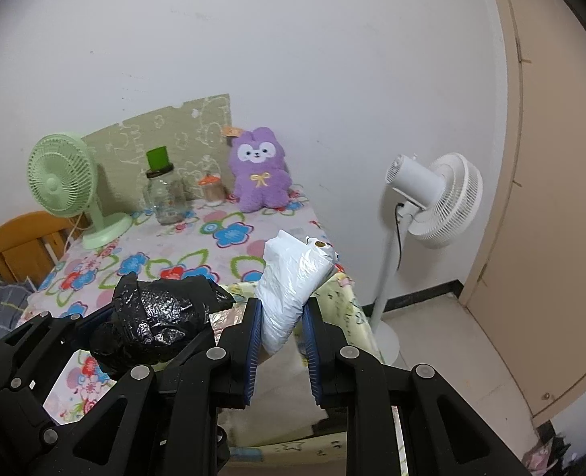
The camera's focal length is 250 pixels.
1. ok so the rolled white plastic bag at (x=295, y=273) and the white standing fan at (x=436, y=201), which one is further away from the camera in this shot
The white standing fan.
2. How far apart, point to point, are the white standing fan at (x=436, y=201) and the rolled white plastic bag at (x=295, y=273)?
62.0 cm.
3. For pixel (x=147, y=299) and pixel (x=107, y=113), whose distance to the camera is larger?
Pixel (x=107, y=113).
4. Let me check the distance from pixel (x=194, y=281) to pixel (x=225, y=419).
10.5 cm.
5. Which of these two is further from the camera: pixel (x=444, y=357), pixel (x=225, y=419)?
Pixel (x=444, y=357).
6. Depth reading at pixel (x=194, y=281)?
13.9 cm.
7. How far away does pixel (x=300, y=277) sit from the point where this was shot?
11.1 cm.
